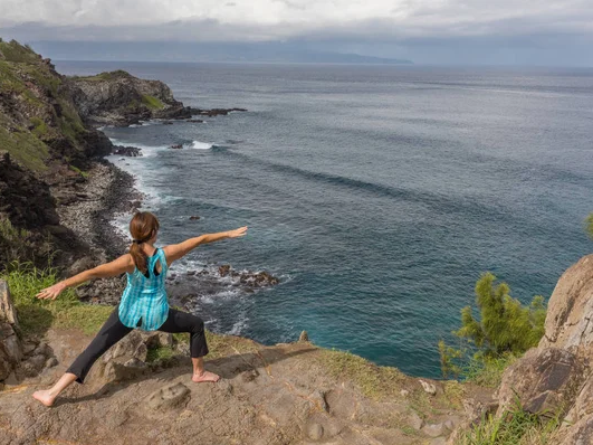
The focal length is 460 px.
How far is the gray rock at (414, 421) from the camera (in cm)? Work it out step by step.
Edges: (408, 414), (422, 426)
Actual size ≈ 28.1 cm
Size in pixels = sqrt((422 - 408)^2 + (426 - 414)^2) = 18 px
Depth = focal length * actual size / size in pixels = 460 * 28.1 / 18 = 718.1 cm
